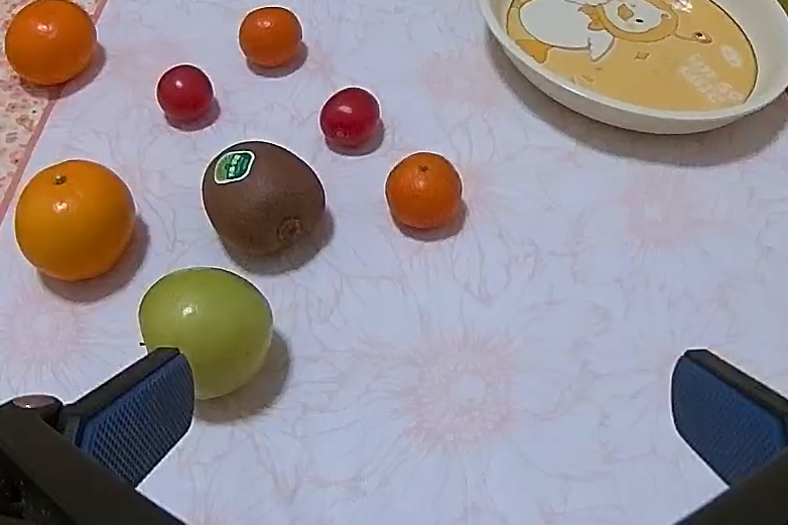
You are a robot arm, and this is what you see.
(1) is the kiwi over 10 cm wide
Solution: No.
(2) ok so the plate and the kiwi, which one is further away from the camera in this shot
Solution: The plate.
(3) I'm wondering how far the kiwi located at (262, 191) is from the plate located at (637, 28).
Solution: 27.0 cm.
